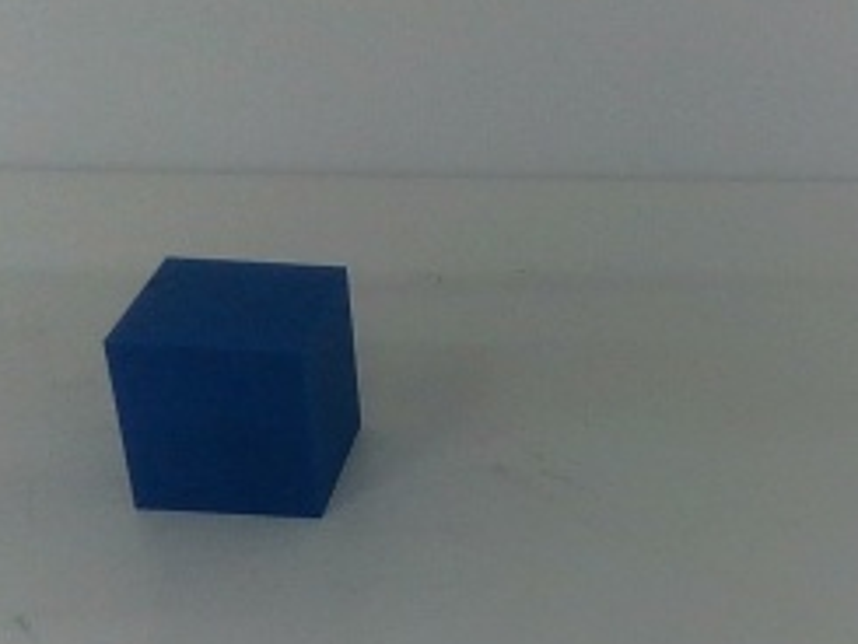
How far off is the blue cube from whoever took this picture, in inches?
15.9
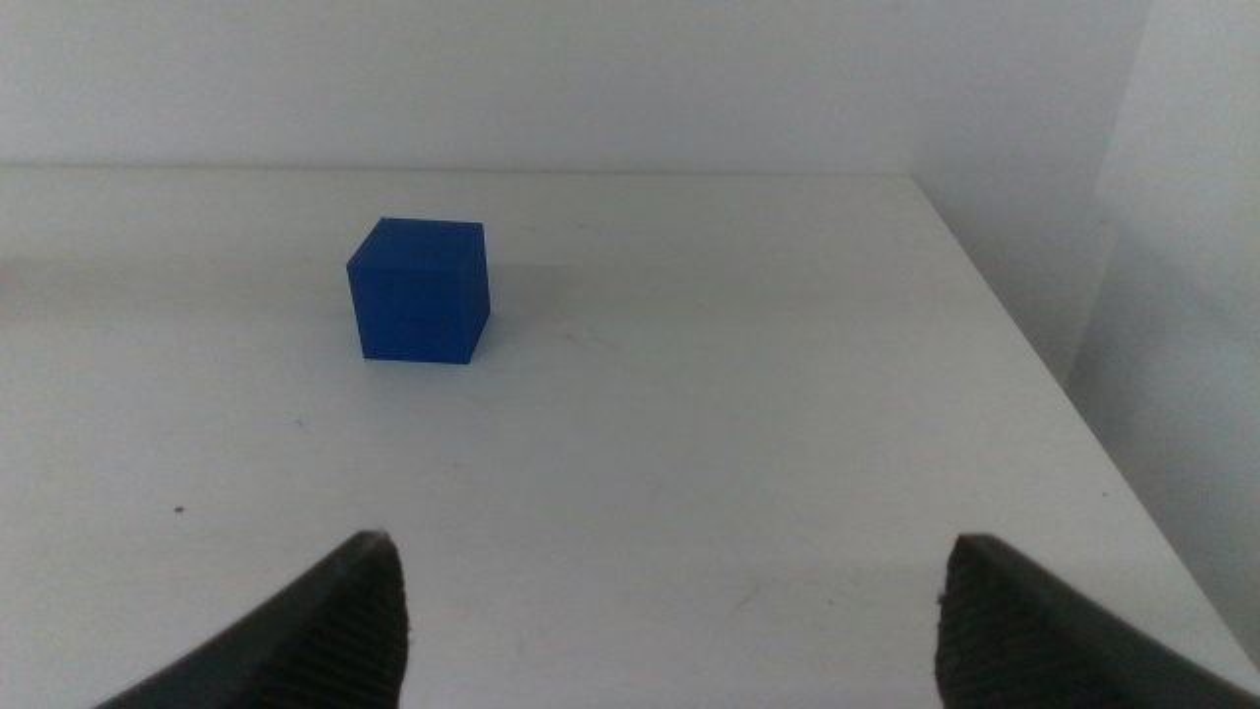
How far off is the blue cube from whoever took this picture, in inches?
15.9
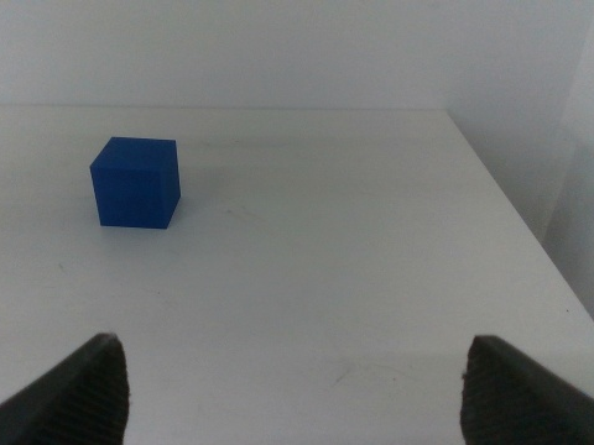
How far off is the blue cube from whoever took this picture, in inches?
16.0
